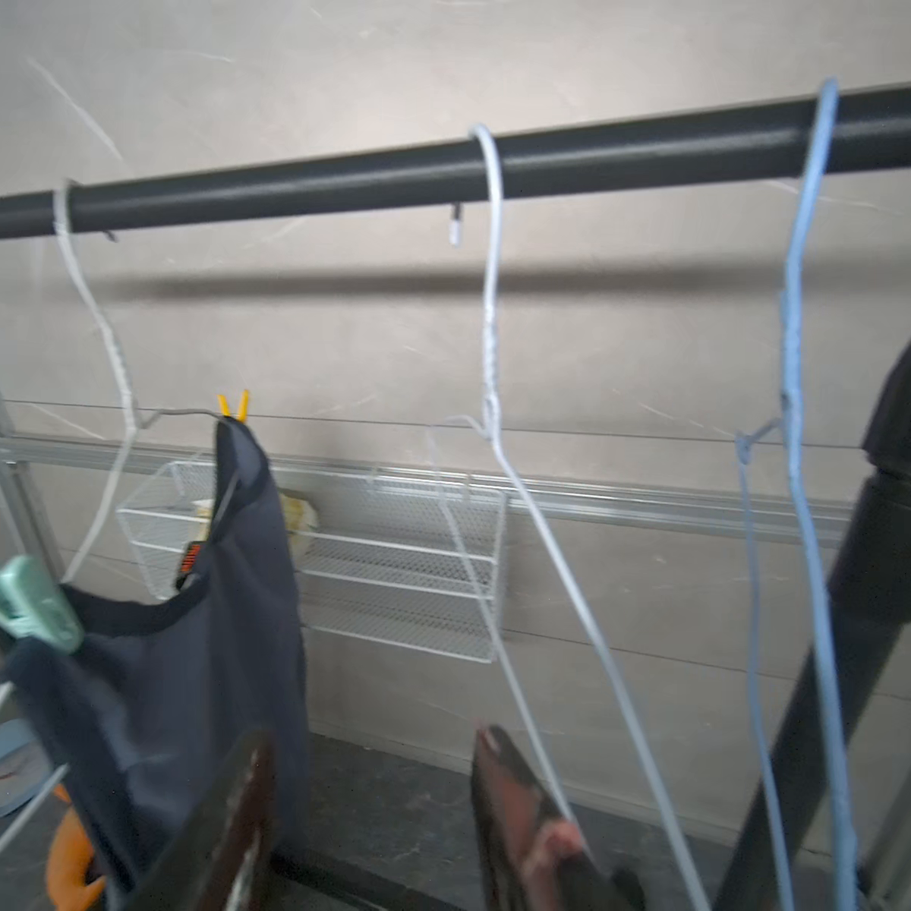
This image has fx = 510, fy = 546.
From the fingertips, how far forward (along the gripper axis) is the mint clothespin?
3.6 inches
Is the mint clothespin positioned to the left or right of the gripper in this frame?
left
